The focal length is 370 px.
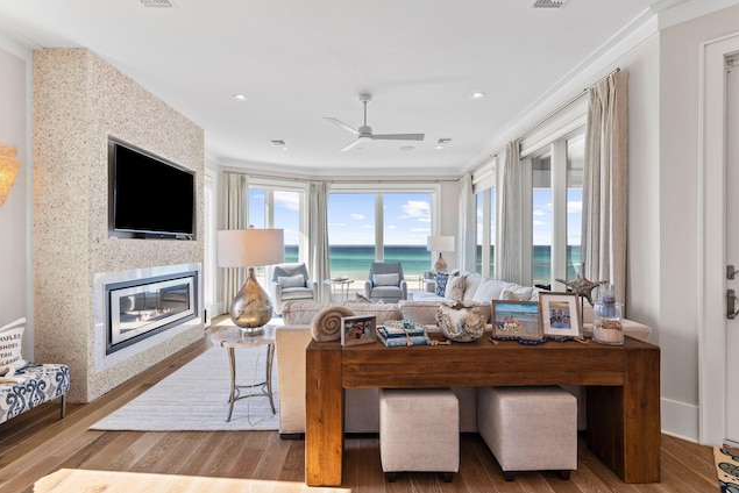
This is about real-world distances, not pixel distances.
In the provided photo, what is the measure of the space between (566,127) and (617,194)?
3.95ft

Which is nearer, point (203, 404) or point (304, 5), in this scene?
point (304, 5)

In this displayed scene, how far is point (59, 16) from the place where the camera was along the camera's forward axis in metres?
2.51

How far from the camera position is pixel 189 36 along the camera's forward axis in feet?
8.90

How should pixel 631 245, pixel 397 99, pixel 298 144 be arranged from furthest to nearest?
pixel 298 144, pixel 397 99, pixel 631 245

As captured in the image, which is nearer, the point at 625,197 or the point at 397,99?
the point at 625,197

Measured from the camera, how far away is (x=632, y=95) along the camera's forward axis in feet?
8.82

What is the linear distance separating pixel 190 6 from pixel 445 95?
7.89 ft

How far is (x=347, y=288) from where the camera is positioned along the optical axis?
781cm

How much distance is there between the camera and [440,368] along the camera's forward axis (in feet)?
6.49

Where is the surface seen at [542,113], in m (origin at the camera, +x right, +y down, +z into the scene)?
(1.87, -1.44, 4.00)

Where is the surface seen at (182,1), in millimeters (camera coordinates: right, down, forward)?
(-1179, -1541, 2329)

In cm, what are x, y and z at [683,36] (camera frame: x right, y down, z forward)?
(200, -134, 236)

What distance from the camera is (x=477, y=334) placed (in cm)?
207

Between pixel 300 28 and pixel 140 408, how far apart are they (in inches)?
122

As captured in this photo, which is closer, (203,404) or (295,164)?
(203,404)

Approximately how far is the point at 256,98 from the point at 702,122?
370 centimetres

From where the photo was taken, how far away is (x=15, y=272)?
9.22 ft

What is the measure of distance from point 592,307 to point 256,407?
2.55 metres

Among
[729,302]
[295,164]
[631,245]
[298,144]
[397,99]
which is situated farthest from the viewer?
[295,164]

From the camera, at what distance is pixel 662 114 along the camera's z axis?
2428 mm

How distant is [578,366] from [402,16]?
2.40 metres

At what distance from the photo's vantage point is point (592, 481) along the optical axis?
78.3 inches
